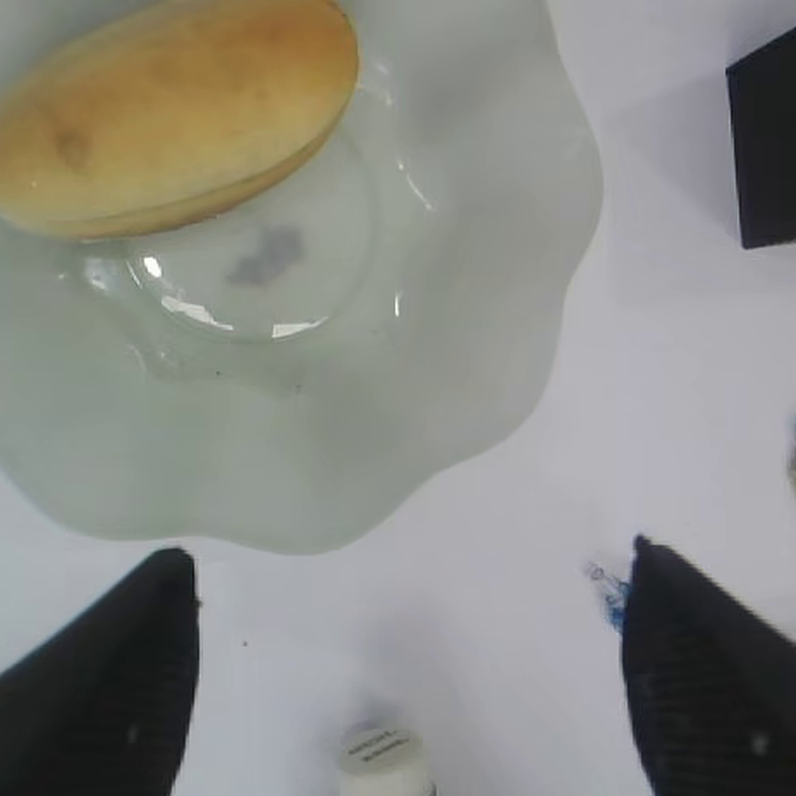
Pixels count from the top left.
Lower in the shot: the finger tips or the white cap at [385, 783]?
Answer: In the shot, the white cap at [385, 783] appears lower than the finger tips.
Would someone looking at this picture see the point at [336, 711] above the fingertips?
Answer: No.
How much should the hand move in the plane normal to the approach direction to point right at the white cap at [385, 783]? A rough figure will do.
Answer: The gripper should go 1 centimetre to the left and 15 centimetres down.
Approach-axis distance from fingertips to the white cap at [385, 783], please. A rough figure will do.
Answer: The white cap at [385, 783]: 11 centimetres.
